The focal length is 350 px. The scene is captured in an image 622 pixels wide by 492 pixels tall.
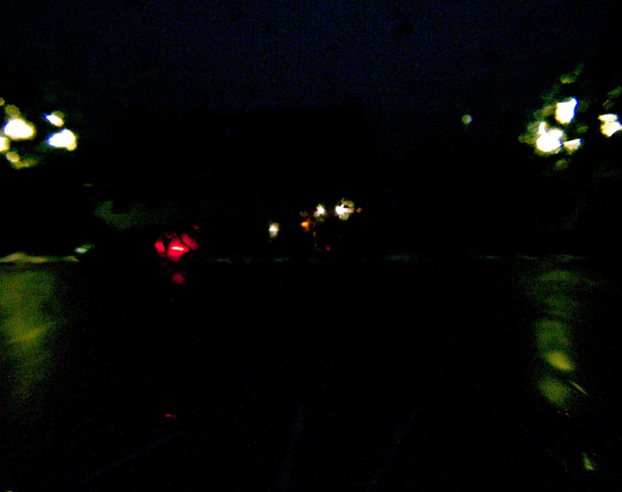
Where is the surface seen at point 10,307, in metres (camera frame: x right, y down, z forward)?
(-6.10, 1.22, 6.97)

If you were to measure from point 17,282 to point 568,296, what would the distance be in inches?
576

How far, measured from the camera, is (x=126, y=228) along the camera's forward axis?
19.7 meters

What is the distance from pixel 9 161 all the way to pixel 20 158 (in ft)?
2.07

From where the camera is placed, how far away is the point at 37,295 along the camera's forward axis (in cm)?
816

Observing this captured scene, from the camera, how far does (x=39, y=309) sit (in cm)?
684

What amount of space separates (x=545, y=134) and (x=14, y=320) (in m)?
33.5

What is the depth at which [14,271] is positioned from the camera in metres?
12.5

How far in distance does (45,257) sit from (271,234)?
1158 centimetres

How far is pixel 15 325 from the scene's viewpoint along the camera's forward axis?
5.80 meters

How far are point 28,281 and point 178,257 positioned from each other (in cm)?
442

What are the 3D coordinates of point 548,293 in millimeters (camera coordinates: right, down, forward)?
(5962, 1166, 8974)

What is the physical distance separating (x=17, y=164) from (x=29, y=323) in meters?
24.1

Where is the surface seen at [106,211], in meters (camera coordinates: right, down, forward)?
(-11.84, -1.99, 19.73)

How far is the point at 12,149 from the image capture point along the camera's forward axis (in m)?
20.7

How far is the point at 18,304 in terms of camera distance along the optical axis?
7209 mm

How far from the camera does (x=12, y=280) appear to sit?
10284mm

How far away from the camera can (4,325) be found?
5.79 m
